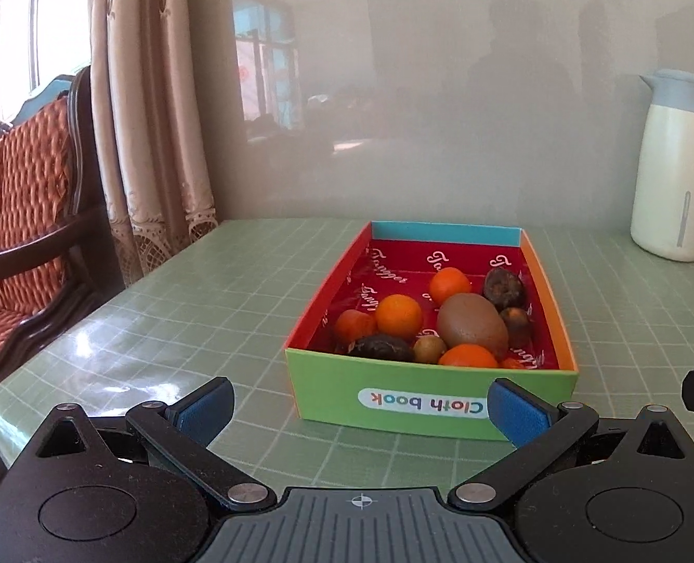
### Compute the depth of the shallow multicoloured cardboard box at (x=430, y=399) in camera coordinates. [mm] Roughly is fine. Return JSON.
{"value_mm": 203}

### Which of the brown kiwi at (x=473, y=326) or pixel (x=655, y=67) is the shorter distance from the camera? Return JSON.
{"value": "brown kiwi at (x=473, y=326)"}

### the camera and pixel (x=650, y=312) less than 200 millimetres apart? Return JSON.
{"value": false}

